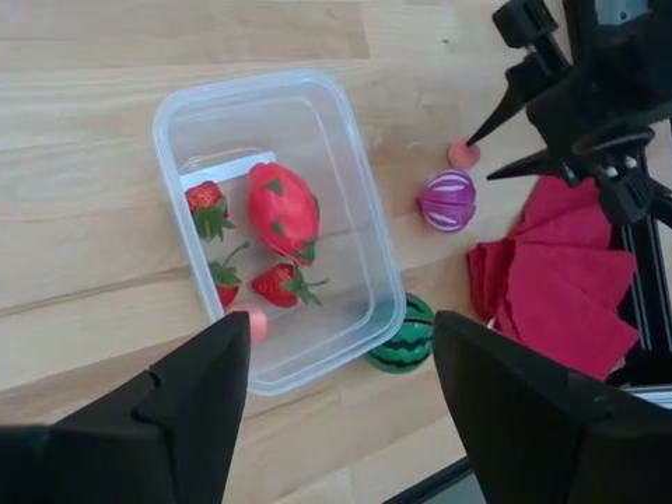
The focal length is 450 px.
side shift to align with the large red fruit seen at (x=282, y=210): 2.6 centimeters left.
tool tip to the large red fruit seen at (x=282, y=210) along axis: 19.5 centimeters.
